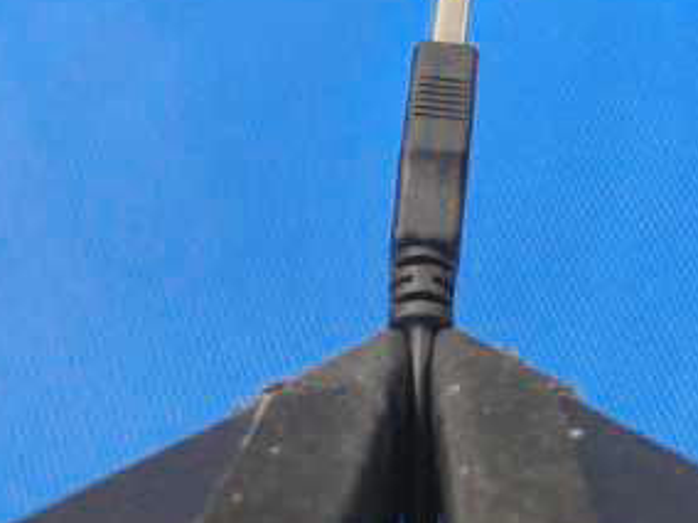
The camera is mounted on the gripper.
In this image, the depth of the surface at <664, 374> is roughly 267 mm.
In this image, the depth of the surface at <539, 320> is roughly 272 mm.
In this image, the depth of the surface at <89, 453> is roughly 257 mm.
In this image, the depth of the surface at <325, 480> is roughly 99 mm.
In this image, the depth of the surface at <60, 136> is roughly 289 mm.
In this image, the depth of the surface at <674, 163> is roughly 290 mm.
